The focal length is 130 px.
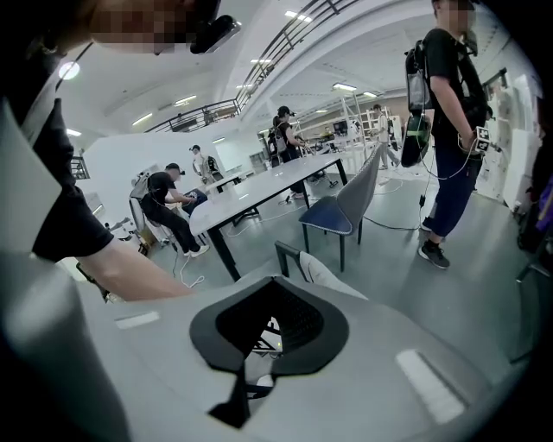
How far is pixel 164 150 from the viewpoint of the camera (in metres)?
2.583

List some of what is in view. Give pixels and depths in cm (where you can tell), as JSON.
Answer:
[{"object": "long white table", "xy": [277, 186], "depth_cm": 60.7}, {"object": "smooth grey floor", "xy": [484, 284]}, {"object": "railed balcony", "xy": [194, 113], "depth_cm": 355.4}, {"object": "blue-seated chair", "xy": [341, 212]}]

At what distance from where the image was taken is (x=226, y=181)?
5.572 ft

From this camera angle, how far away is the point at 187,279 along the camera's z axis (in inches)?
49.89

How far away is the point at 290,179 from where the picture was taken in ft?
2.110

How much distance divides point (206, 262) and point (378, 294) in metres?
1.704

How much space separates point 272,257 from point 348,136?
99.36 inches

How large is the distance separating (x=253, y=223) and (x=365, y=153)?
2774 mm

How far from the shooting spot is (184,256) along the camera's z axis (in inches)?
67.42

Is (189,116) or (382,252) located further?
(189,116)

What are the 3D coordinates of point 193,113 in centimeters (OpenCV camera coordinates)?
(-298.3, -375.4, 352.6)

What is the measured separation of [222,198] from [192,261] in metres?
1.343

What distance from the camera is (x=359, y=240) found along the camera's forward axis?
0.962m

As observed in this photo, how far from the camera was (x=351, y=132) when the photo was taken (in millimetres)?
1978

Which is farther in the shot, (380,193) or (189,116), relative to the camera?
(189,116)

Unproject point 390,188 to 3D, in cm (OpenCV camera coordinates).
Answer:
(162.8, -40.3, 149.0)

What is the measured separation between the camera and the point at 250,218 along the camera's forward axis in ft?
6.812

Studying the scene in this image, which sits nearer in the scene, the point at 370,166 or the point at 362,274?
the point at 370,166
